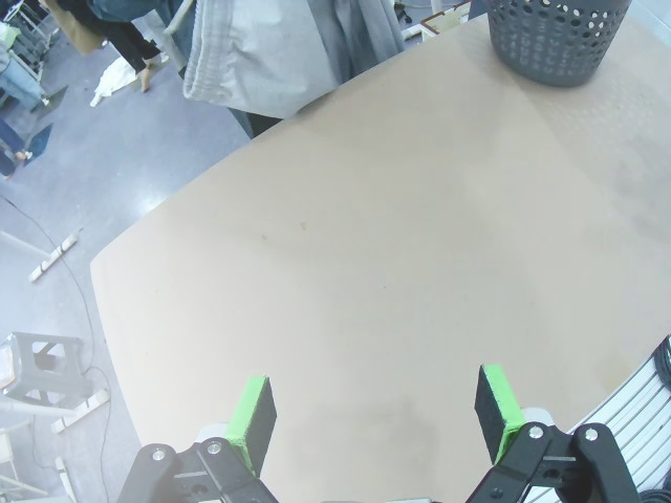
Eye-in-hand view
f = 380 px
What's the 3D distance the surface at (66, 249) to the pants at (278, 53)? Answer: I'd say 197.6 cm.
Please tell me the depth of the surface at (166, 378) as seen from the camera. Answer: Depth: 47.8 cm.
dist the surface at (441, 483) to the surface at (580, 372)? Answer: They're about 20.3 cm apart.
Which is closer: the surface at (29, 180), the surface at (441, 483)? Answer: The nearer one is the surface at (441, 483).
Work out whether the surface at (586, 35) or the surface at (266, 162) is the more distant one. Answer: The surface at (266, 162), I'd say.
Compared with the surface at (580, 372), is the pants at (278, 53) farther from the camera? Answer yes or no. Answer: yes
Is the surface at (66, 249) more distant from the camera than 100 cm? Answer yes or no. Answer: yes
